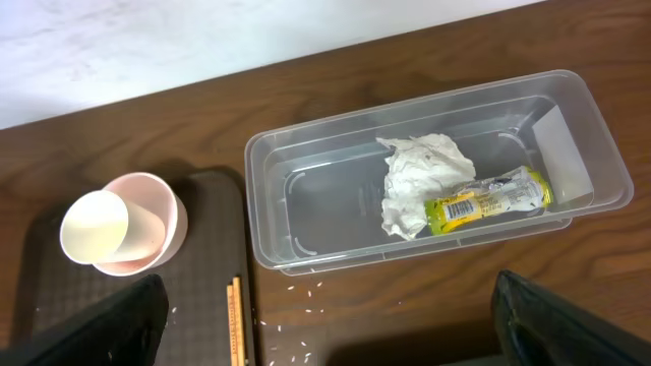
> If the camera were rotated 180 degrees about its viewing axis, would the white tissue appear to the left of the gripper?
Yes
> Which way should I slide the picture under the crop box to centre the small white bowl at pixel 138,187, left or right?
Right
